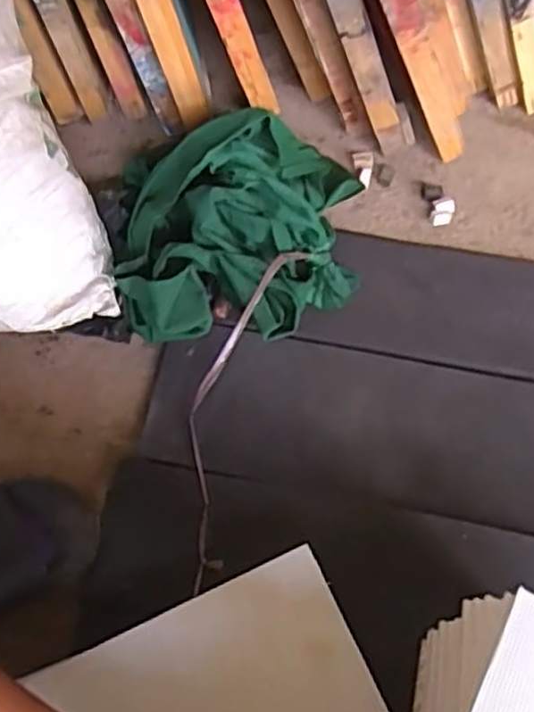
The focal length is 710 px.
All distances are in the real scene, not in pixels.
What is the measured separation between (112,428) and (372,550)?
294mm

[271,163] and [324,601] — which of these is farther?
[271,163]

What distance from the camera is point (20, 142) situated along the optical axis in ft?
2.292

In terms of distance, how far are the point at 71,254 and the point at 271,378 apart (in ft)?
0.850

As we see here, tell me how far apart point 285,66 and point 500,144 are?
34.7 centimetres

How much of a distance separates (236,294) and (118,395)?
0.172 m

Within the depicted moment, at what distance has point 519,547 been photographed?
75.0 cm

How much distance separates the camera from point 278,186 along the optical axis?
2.743ft

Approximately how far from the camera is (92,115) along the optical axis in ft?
3.072

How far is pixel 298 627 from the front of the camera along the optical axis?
0.658m

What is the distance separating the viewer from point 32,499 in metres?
0.712

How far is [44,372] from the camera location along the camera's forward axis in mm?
801

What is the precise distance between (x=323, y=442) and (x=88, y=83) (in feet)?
1.818

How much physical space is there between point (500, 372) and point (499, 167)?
321 mm

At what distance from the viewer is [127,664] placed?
644 millimetres

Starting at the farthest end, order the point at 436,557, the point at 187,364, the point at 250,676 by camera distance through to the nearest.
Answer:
the point at 187,364 → the point at 436,557 → the point at 250,676

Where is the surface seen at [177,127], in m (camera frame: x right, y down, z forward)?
(-0.124, -0.316, 0.942)

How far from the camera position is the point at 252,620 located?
0.661 m

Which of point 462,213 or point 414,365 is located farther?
point 462,213

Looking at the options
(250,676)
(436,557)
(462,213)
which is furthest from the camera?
(462,213)

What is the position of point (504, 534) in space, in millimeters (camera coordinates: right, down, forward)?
(235, 172, 756)

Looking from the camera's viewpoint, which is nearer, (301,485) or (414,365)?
(301,485)

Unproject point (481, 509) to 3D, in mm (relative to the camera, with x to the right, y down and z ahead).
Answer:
(217, 151, 767)
